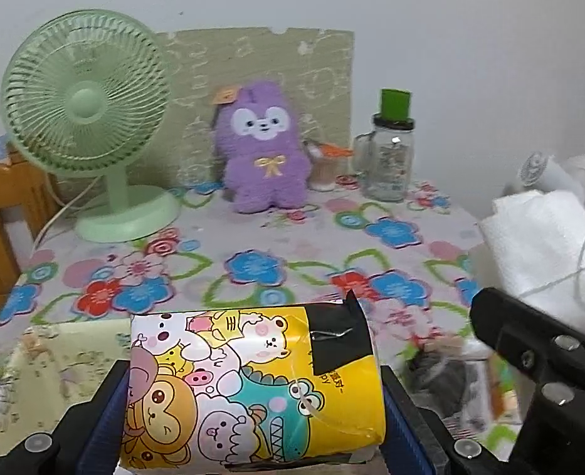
Q1. Which one's further back, the yellow cartoon pack at pixel (251, 386) or the spot at pixel (134, 278)?
A1. the spot at pixel (134, 278)

Q2. Which of these is closer to the viewer: the spot at pixel (412, 307) or the spot at pixel (193, 41)?
A2. the spot at pixel (412, 307)

Q3. For this image, is the spot at pixel (357, 41) less than 100cm away from the camera? (Y/N)
A3. Y

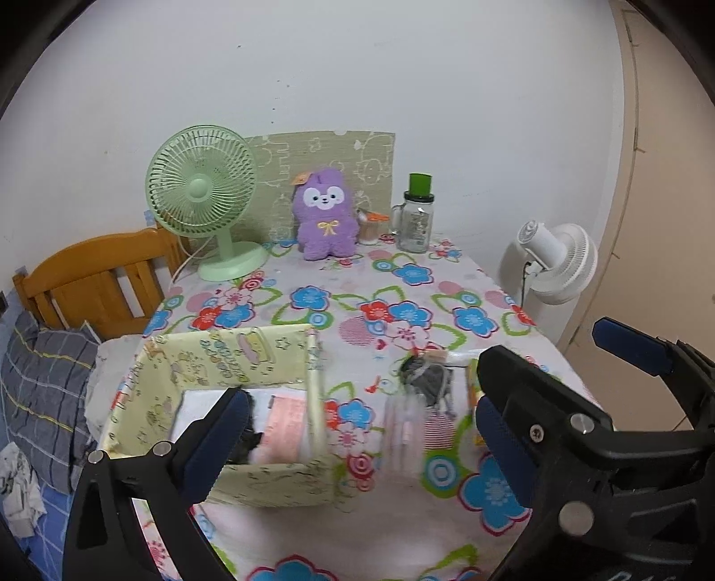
Q4. Which one's further back, the pink packet at pixel (284, 429) or the green desk fan at pixel (204, 197)?
A4. the green desk fan

Q5. Which of these is closer to the viewer: the spot at pixel (418, 437) or the white fan at pixel (555, 263)?
A5. the spot at pixel (418, 437)

Q6. For this image, is the purple plush toy at pixel (327, 214) less than 100cm away from the camera? (Y/N)
A6. Y

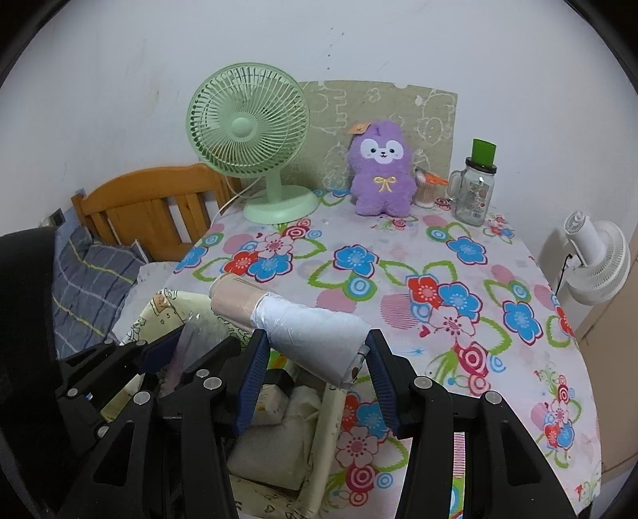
Q7. Which one's further back, the roll at pixel (315, 331) or the table at pixel (499, 288)?
A7. the table

Q8. Which of these is closer to the viewer: the spot at pixel (316, 456) or the spot at pixel (331, 302)?
A8. the spot at pixel (316, 456)

Q9. For this image, is the spot at pixel (506, 276) less than 50cm away from the camera? (Y/N)
A9. Y

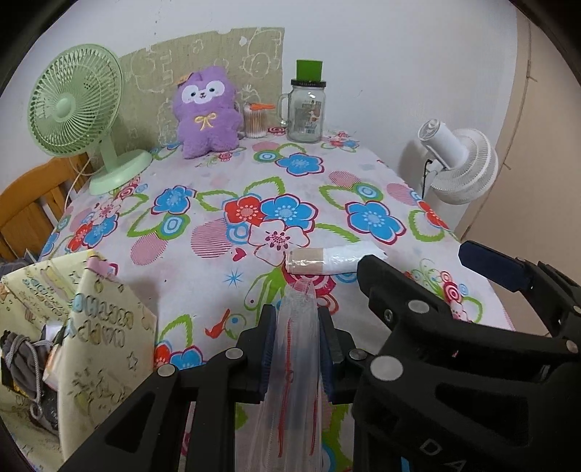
Q10. Which one's further back, the spot at pixel (208, 305) or the spot at pixel (228, 166)?
A10. the spot at pixel (228, 166)

Q11. Which of these is closer to the viewer: the spot at pixel (325, 249) or the spot at pixel (147, 387)?
A11. the spot at pixel (147, 387)

Q12. For this image, is the spot at pixel (473, 285) less than 9cm away from the camera? (Y/N)
A12. N

